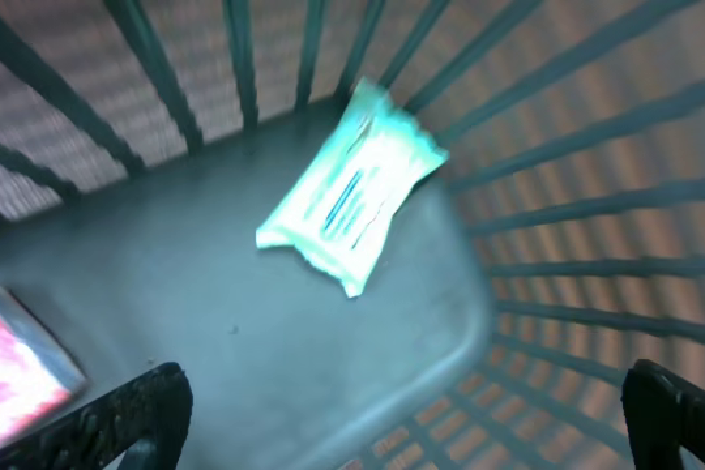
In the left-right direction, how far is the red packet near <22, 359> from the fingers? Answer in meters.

Left 0.195 meters.

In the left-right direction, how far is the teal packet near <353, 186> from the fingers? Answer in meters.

Left 0.036 meters.

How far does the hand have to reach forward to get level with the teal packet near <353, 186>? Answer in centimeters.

18.9 centimeters.

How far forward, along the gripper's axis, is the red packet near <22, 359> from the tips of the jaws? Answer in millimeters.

91 millimeters.

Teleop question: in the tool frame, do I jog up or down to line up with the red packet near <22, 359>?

Down.

